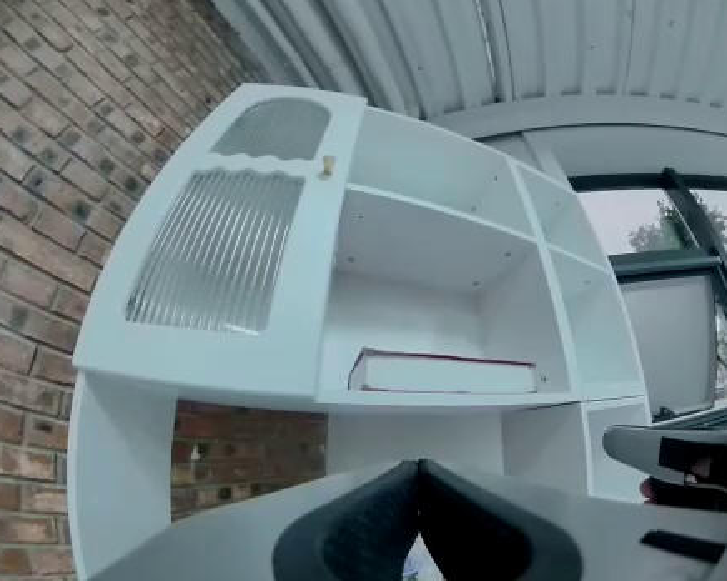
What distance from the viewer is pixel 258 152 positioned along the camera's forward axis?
43.3cm

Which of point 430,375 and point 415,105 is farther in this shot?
point 415,105

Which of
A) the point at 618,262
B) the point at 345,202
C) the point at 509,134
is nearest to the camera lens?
the point at 345,202

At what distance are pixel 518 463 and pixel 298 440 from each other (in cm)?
71.7

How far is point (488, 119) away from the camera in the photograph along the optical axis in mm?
1362

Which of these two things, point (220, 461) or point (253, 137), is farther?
point (220, 461)

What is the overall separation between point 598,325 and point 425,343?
509mm

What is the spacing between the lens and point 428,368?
0.309 metres

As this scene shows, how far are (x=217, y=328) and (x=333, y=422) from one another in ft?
2.614

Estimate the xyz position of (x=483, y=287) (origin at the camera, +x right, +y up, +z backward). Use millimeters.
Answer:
(325, 17, -642)

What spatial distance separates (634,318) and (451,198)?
1274 mm

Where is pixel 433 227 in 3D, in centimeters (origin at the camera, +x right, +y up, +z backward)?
(13.3, 12.7, -48.3)

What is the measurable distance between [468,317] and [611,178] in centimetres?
187.5

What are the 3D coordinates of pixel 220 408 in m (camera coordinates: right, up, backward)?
(-0.411, -0.308, -0.628)

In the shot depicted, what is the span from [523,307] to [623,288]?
48.78 inches

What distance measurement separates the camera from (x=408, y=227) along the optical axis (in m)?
0.493

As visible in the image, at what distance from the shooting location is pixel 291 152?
43.8 cm

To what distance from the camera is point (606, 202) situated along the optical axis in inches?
50.63

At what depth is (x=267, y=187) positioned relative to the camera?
392 mm

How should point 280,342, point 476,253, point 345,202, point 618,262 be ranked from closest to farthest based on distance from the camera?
point 280,342 → point 345,202 → point 476,253 → point 618,262

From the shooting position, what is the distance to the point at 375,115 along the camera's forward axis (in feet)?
2.009

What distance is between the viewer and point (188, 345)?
10.20 inches
